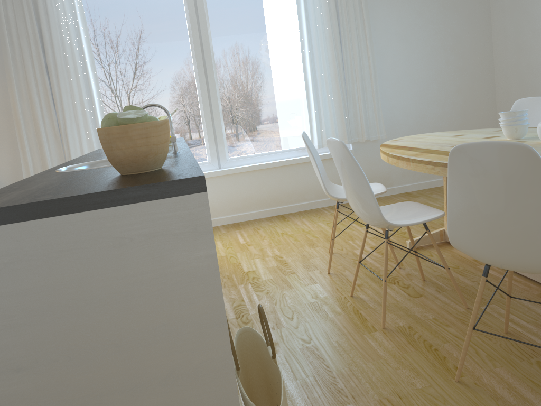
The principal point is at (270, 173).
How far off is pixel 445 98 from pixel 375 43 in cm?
97

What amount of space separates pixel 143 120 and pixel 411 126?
13.3 feet

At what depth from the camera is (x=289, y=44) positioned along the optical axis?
4.65m

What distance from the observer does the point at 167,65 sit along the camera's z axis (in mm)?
4436

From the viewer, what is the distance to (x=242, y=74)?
459cm

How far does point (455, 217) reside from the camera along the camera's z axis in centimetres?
162

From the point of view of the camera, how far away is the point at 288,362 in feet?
6.59

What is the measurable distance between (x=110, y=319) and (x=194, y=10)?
12.5 ft

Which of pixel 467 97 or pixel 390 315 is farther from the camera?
pixel 467 97

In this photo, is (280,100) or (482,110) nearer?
(280,100)

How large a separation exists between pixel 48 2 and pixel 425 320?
3.85 metres

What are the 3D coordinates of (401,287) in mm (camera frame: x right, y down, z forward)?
(730, 638, 2609)

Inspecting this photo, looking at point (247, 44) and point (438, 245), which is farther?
point (247, 44)

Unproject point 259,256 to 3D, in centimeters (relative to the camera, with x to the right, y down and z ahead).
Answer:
(-9, 62, 350)

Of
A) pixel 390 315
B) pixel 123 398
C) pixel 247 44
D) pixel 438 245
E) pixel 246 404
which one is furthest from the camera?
pixel 247 44

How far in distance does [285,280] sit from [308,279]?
5.7 inches

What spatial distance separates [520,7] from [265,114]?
268cm

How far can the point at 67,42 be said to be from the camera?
4073 millimetres

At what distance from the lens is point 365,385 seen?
1777 mm

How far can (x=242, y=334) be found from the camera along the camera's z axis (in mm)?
1685

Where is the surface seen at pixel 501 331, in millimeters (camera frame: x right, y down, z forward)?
(1004, 685, 2031)

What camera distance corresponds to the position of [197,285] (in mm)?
1132

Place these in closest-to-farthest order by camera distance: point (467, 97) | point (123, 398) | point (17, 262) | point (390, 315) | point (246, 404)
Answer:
1. point (17, 262)
2. point (123, 398)
3. point (246, 404)
4. point (390, 315)
5. point (467, 97)
